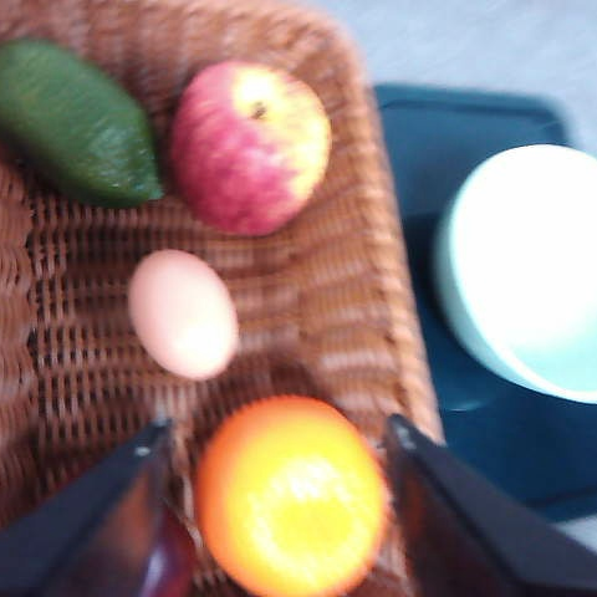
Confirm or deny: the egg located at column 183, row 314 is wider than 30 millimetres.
yes
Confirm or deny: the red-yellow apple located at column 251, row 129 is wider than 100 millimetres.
no
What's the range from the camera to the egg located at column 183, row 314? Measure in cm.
Looks like 23.6 centimetres.
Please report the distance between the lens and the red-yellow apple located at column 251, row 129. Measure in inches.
Maybe 9.1 inches.
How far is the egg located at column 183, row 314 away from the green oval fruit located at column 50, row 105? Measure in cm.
roughly 9.8 centimetres
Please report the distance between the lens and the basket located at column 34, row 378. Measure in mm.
It's 248 millimetres away.
